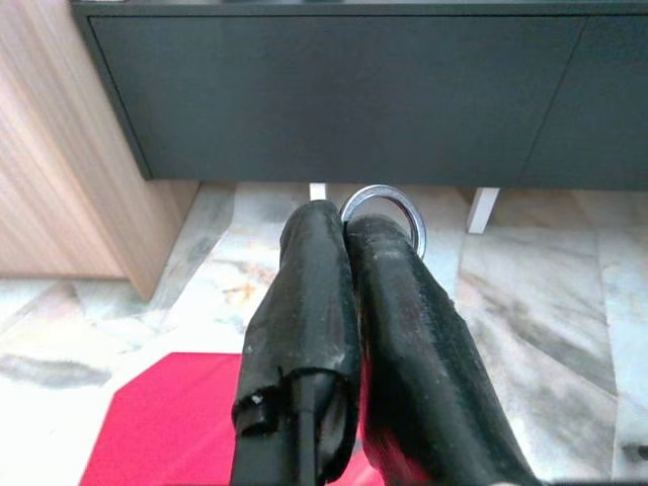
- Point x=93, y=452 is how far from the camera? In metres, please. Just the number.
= 0.289
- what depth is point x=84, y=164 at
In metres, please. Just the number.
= 0.693
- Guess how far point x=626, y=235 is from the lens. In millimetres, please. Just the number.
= 1025
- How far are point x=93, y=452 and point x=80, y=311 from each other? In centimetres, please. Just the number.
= 73.2
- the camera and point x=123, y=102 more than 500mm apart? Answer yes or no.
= yes
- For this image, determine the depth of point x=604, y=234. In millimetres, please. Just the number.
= 1028
